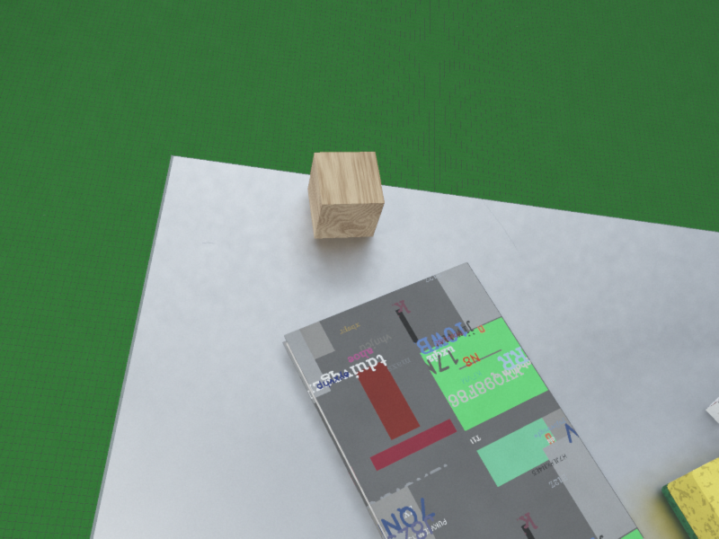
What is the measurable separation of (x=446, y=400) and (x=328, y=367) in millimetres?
71

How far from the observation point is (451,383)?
1.538ft

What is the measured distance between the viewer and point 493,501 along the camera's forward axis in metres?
0.44

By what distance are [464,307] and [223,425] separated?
164 millimetres

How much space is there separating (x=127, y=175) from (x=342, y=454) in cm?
129.3

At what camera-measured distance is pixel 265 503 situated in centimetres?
42.7

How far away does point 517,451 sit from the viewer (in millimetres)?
455

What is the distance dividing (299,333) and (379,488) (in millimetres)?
101

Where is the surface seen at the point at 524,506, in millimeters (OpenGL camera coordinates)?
(92, -131, -439)

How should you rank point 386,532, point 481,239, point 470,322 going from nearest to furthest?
point 386,532
point 470,322
point 481,239

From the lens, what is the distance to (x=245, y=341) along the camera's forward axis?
18.56 inches

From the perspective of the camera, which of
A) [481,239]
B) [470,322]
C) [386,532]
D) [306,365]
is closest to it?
[386,532]

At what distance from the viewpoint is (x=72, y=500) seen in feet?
4.23

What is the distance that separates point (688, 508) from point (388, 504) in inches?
6.82

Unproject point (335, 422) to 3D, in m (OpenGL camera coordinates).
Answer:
(-0.013, -0.086, -0.445)

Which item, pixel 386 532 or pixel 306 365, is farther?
pixel 306 365

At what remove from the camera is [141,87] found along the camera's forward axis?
1.73m

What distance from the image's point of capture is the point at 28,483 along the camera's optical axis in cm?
129.0

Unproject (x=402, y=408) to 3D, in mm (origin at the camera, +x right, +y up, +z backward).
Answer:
(25, -80, -456)

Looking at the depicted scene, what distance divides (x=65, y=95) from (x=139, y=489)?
145.2cm

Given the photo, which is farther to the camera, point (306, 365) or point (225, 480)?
point (306, 365)

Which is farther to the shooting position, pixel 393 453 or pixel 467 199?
pixel 467 199

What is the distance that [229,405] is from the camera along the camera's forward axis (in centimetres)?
45.0
